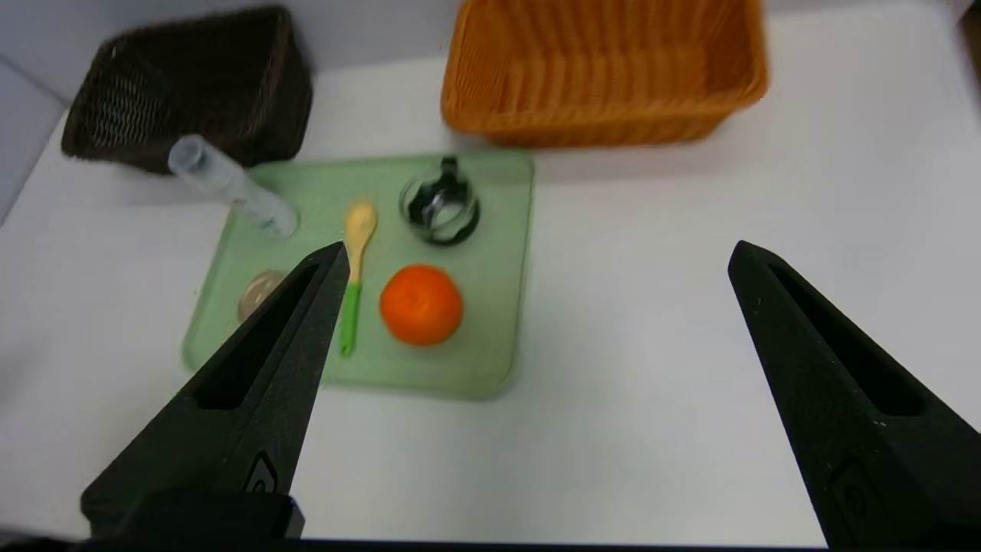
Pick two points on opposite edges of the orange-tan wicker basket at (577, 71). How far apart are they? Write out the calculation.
Actual size ≈ 28.5 cm
Edge pixels: (445, 73), (766, 73)
Size in pixels = 766 - 445 = 321 px
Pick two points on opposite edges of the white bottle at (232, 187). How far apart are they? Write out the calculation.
Actual size ≈ 14.8 cm
Edge pixels: (174, 145), (293, 233)
Size in pixels = sqrt((293 - 174)^2 + (233 - 145)^2) = 148 px
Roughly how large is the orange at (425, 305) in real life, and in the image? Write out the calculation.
Actual size ≈ 7.2 cm
Edge pixels: (379, 305), (462, 305)
Size in pixels = 462 - 379 = 83 px
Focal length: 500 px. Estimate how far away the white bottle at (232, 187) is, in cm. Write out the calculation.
Depth = focal length * actual size / size in pixels = 500 * 14.8 / 148 = 50.0 cm
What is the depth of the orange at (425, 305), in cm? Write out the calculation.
Depth = focal length * actual size / size in pixels = 500 * 7.2 / 83 = 43.4 cm
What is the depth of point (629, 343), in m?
0.432
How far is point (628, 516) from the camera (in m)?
0.383
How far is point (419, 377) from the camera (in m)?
0.465
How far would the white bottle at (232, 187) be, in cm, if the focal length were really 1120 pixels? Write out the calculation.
Depth = focal length * actual size / size in pixels = 1120 * 14.8 / 148 = 112.0 cm
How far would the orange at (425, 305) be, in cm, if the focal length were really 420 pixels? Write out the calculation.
Depth = focal length * actual size / size in pixels = 420 * 7.2 / 83 = 36.4 cm
